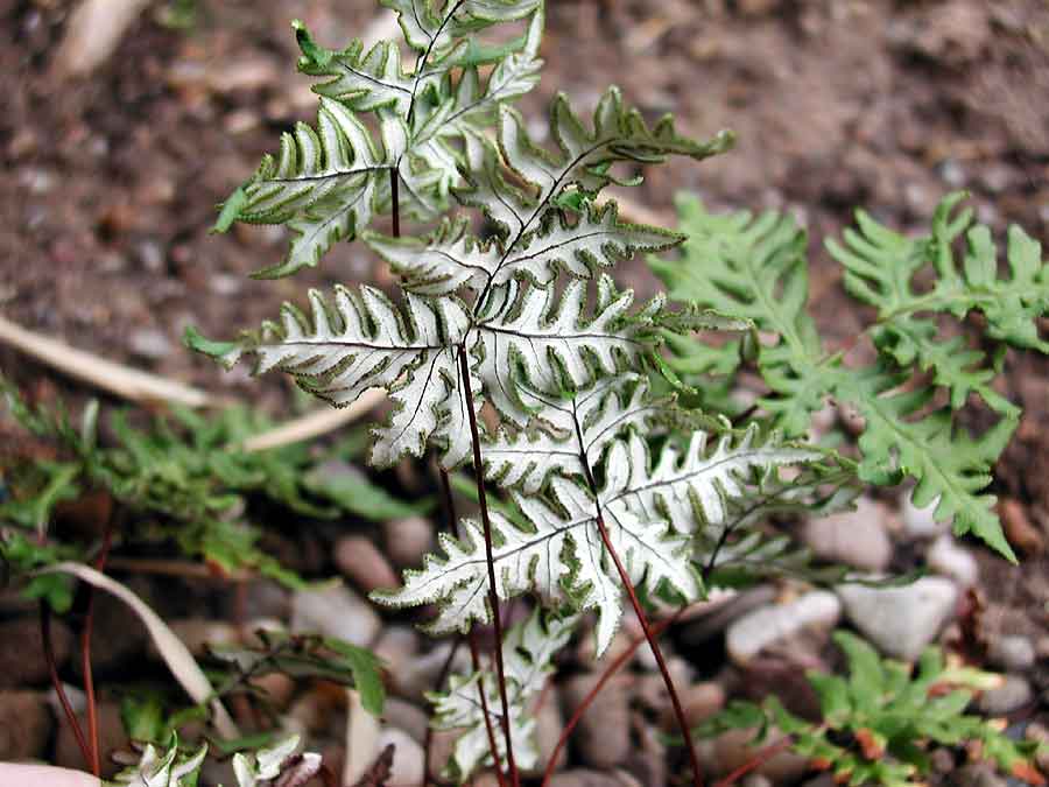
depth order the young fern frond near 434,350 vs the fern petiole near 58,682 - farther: fern petiole
